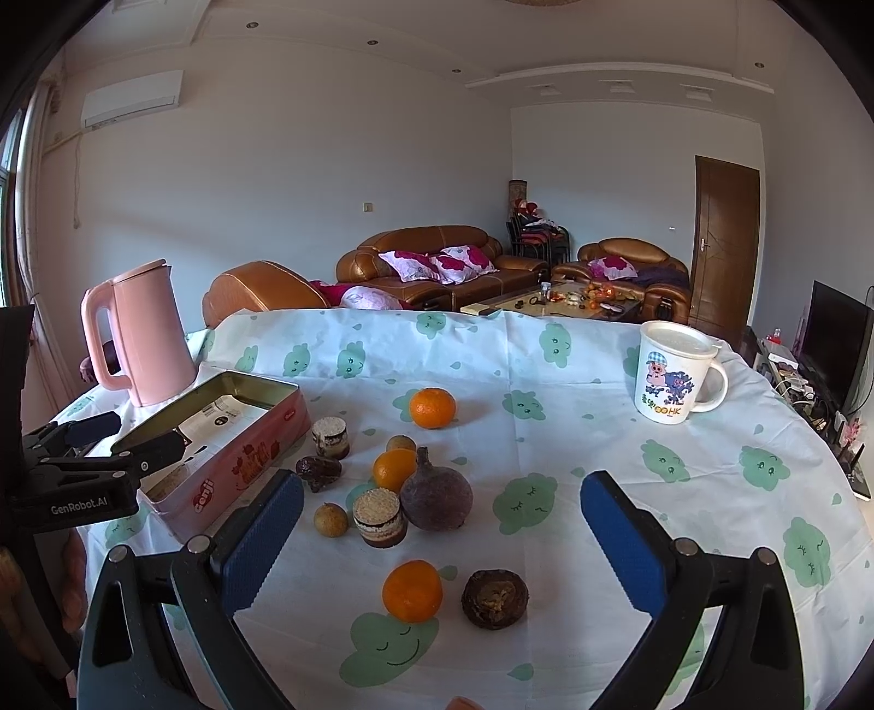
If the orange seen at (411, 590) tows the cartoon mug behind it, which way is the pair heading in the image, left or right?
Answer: left
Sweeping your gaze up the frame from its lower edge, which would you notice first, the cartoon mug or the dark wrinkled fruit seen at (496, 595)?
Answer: the dark wrinkled fruit
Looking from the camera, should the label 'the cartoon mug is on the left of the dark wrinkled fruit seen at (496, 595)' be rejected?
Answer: yes
